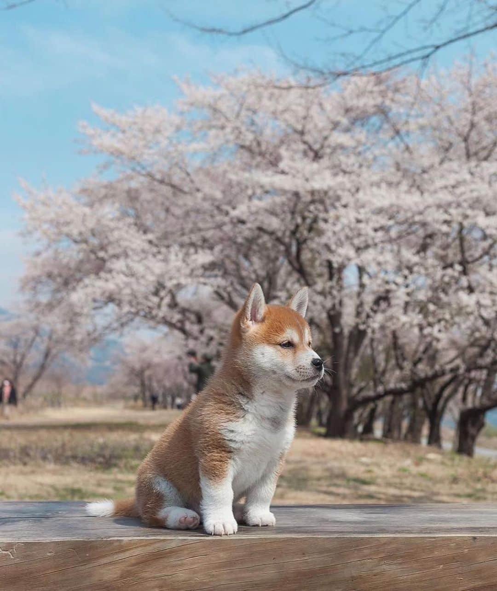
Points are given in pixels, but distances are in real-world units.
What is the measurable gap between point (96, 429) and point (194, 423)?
1642 cm

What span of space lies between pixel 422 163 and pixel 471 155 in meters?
1.90

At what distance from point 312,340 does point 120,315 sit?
17318 mm

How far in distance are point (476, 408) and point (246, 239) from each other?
8.00 metres

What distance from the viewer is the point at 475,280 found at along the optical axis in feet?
56.9

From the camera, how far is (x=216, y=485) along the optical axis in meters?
2.53

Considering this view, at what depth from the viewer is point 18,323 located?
39281mm

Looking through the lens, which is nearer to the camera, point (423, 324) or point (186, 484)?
point (186, 484)

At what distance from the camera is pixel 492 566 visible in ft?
8.80

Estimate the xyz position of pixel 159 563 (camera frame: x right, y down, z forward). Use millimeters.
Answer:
(-353, 1064, 2508)

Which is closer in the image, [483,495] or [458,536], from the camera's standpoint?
[458,536]

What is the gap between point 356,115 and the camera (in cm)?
1895

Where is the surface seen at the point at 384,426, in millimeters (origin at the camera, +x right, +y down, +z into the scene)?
(5181, 4979, 24094)

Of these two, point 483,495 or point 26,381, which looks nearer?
point 483,495

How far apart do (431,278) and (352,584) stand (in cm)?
1422

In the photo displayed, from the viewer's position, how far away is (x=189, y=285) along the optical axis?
744 inches

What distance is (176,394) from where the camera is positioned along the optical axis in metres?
54.4

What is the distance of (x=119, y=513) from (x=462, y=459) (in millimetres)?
13299

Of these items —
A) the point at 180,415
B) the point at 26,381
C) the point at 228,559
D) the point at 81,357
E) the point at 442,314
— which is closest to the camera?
the point at 228,559

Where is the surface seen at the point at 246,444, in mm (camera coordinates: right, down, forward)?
(-7, 610, 2588)

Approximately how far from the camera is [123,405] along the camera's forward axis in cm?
5247

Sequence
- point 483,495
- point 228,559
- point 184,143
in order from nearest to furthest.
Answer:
point 228,559 < point 483,495 < point 184,143

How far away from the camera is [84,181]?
885 inches
